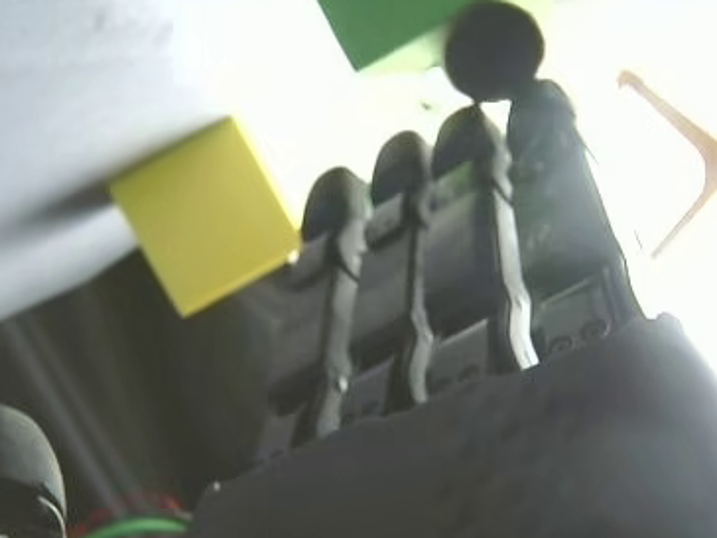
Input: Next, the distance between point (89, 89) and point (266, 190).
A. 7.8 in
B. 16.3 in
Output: A.
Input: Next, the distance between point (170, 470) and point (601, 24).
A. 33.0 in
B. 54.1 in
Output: A.
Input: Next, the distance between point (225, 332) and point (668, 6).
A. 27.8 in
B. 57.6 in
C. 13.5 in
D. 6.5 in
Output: A.
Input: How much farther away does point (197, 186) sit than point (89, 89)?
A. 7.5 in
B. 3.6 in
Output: A.
